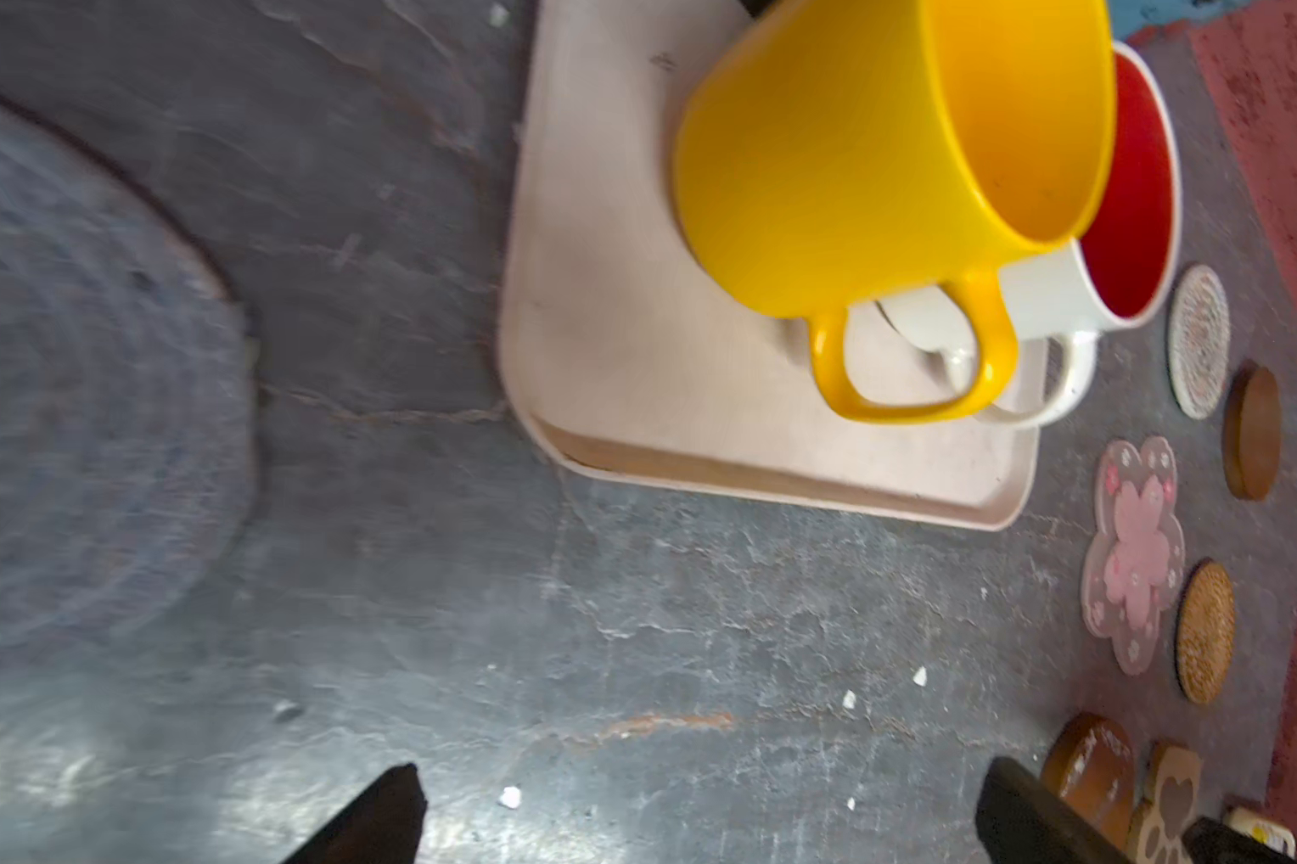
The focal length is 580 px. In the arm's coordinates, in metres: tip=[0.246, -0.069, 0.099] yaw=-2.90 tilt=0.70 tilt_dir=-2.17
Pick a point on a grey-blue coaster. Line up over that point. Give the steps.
Grey-blue coaster: at (70, 367)
Spot straight below the gripper: (529, 642)
Offset right in the image ≈ -0.094 m
Offset up in the image ≈ 0.070 m
Image right, in the arm's axes = (cos(yaw), sin(yaw)) = (cos(-2.90), sin(-2.90)) = (-0.971, -0.239)
Image up, in the arm's axes = (-sin(yaw), cos(yaw)) = (0.239, -0.971)
Move = offset right × image right + offset up × image up = -0.094 × (-0.971, -0.239) + 0.070 × (0.239, -0.971) = (0.108, -0.046) m
Goal = tip + move = (0.246, -0.069) + (0.108, -0.046) = (0.354, -0.115) m
Length of the move = √(0.108² + (-0.046)²) = 0.117 m
Lined up to begin with (within 0.02 m)? 0.117 ≥ 0.02, so no
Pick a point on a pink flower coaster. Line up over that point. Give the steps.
Pink flower coaster: at (1134, 558)
Spot straight below the gripper: (529, 642)
Offset right in the image ≈ 0.409 m
Offset up in the image ≈ -0.013 m, ignoring height (the point only appears above the landing spot because of the viewpoint)
Image right, in the arm's axes = (cos(yaw), sin(yaw)) = (cos(-2.90), sin(-2.90)) = (-0.971, -0.239)
Image up, in the arm's axes = (-sin(yaw), cos(yaw)) = (0.239, -0.971)
Move = offset right × image right + offset up × image up = 0.409 × (-0.971, -0.239) + (-0.013) × (0.239, -0.971) = (-0.400, -0.085) m
Goal = tip + move = (0.246, -0.069) + (-0.400, -0.085) = (-0.154, -0.154) m
Length of the move = √((-0.400)² + (-0.085)²) = 0.409 m
Lined up to begin with (within 0.02 m)? 0.409 ≥ 0.02, so no
